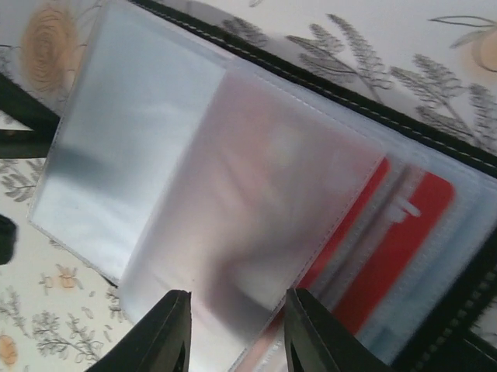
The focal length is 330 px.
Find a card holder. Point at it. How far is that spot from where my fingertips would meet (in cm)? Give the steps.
Where the fingertips would meet: at (241, 307), depth: about 9.5 cm
Card holder: at (230, 170), depth: about 10.0 cm
Forward = object depth - fingertip depth = 10.0 - 9.5 = 0.5 cm
Right of the fingertips: about -0.3 cm
Down from the fingertips: about -3.9 cm
Distance = sqrt(forward^2 + right^2 + down^2) = sqrt(0.5^2 + (-0.3)^2 + (-3.9)^2) = 3.9 cm
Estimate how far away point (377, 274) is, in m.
0.09
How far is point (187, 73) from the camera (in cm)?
10.7
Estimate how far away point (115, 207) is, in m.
0.12
